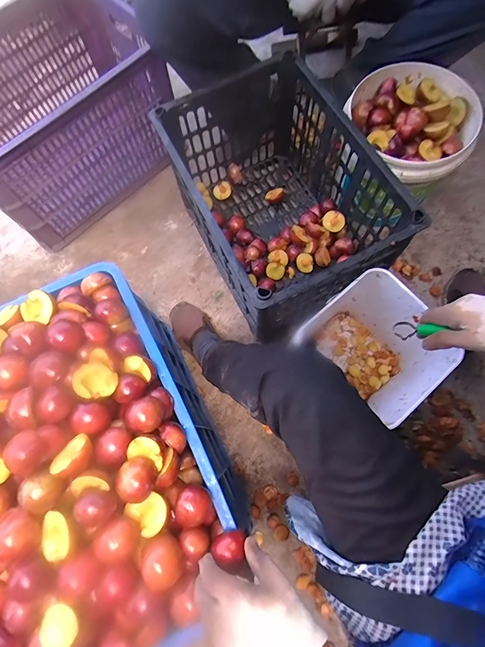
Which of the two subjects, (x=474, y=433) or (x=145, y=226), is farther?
(x=145, y=226)

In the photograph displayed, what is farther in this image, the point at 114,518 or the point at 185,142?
the point at 185,142

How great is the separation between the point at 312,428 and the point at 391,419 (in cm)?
27.5

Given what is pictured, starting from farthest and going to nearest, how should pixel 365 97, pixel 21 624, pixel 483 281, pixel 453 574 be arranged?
1. pixel 483 281
2. pixel 365 97
3. pixel 21 624
4. pixel 453 574

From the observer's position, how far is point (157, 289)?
2.942 ft

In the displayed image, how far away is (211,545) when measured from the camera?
42.4cm

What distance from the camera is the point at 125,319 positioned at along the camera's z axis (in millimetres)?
529

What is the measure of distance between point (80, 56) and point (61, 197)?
0.439 m

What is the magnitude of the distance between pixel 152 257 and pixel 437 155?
0.725 metres

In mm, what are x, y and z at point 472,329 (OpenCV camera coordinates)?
(300, 8, 436)

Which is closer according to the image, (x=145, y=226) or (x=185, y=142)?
(x=185, y=142)

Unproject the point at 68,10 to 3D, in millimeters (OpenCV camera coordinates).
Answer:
(-433, -778, 836)

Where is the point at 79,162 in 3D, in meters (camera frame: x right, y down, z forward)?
(-0.391, -0.385, 0.803)

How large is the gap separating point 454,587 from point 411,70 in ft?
3.066

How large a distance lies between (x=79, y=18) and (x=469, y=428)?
1.374 meters

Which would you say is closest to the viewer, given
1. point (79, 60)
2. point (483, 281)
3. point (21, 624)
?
point (21, 624)

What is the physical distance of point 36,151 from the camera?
0.712 m

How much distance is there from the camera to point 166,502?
0.427 metres

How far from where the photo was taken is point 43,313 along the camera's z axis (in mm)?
507

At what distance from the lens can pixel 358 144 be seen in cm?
64.8

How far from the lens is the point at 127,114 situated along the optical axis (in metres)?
0.795

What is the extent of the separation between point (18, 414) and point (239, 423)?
1.568 feet

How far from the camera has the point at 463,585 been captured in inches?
12.76
